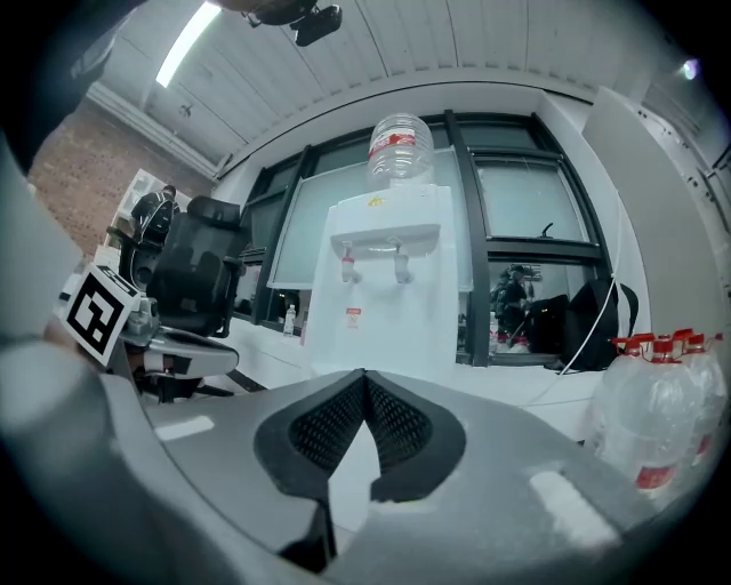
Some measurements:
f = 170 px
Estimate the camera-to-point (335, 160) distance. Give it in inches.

65.4 in.

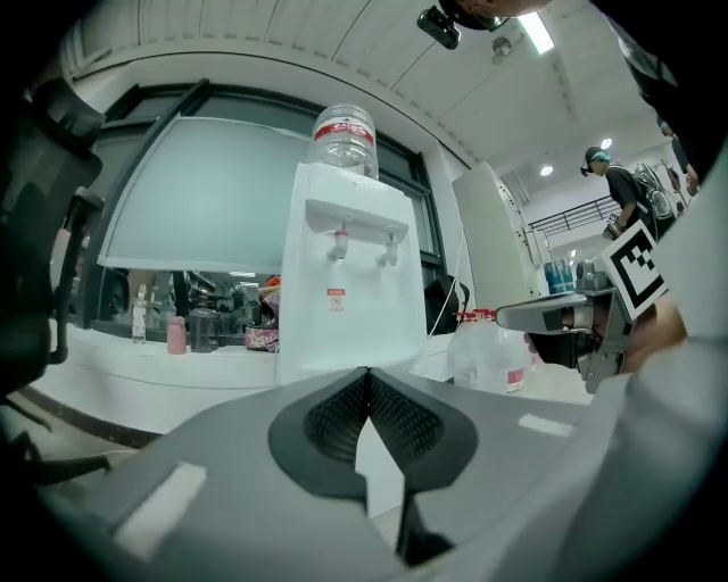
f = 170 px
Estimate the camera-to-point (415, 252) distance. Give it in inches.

15.3 in.

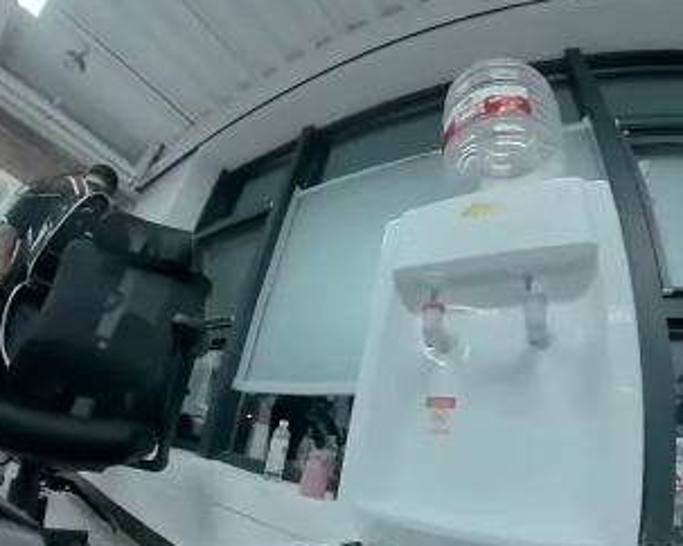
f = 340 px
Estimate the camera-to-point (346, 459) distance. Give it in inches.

13.2 in.

